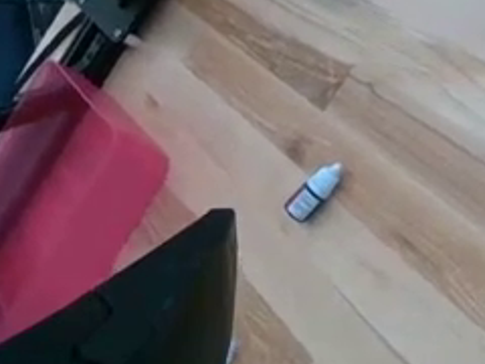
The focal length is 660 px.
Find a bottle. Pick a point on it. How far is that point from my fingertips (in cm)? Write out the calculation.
Where the fingertips would meet: at (373, 239), depth: about 10.9 cm
Bottle: at (318, 187), depth: about 44.8 cm
Forward = object depth - fingertip depth = 44.8 - 10.9 = 33.9 cm
Right of the fingertips: about -0.5 cm
Down from the fingertips: about 2.2 cm
Total distance = sqrt(forward^2 + right^2 + down^2) = sqrt(33.9^2 + (-0.5)^2 + 2.2^2) = 34.0 cm
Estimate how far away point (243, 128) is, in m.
0.54
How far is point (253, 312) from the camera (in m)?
0.47
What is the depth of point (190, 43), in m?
0.63
